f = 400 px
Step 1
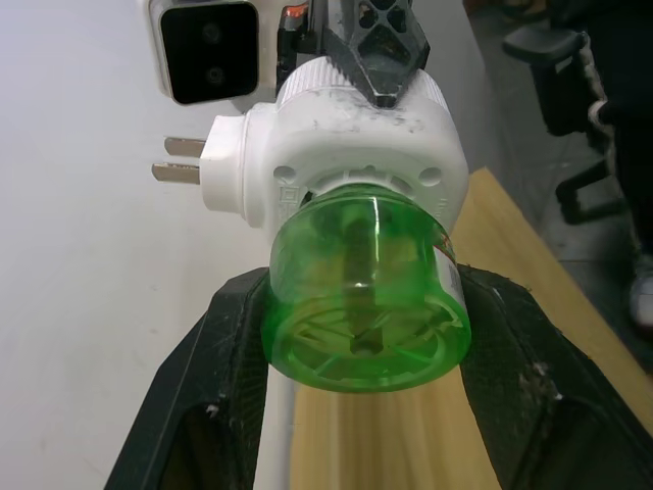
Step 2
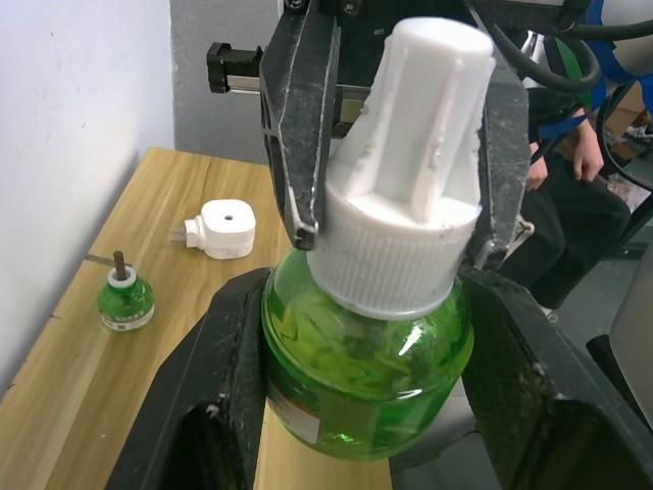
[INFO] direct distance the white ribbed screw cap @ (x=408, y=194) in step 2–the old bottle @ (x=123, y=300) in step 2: 0.32 metres
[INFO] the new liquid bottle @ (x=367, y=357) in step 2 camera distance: 0.07 metres
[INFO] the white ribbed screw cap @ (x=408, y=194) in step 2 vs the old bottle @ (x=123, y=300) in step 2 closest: the white ribbed screw cap
